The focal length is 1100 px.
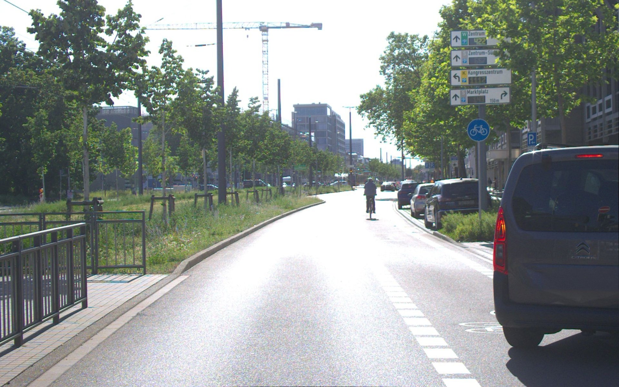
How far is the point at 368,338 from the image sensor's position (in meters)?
10.4

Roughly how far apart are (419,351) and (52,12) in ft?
40.0

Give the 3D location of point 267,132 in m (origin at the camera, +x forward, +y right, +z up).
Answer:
(61.44, -2.25, 3.17)

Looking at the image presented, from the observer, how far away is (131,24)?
20161 mm

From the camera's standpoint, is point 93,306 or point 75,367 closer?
point 75,367

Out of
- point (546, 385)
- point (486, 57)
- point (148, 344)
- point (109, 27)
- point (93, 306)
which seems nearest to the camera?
point (546, 385)

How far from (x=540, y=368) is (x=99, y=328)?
4429mm

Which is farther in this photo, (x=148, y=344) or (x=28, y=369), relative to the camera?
(x=148, y=344)

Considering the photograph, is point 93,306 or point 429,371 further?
point 93,306

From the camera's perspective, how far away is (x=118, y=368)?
28.3 feet

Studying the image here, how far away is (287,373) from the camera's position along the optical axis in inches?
338

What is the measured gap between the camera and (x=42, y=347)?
9592 millimetres

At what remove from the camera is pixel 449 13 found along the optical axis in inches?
1976

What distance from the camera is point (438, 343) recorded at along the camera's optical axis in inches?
399

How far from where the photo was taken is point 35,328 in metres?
10.0

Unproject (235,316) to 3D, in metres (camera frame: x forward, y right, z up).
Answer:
(11.88, -0.78, -1.35)

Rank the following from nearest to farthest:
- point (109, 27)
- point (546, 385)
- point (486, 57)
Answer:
point (546, 385)
point (109, 27)
point (486, 57)

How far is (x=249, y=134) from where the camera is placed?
51154 mm

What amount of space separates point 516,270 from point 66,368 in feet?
12.2

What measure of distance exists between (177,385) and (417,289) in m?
7.41

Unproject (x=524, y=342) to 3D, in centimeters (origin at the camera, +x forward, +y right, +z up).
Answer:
(936, 183, -129)

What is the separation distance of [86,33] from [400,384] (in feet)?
41.7

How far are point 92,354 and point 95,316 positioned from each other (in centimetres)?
239
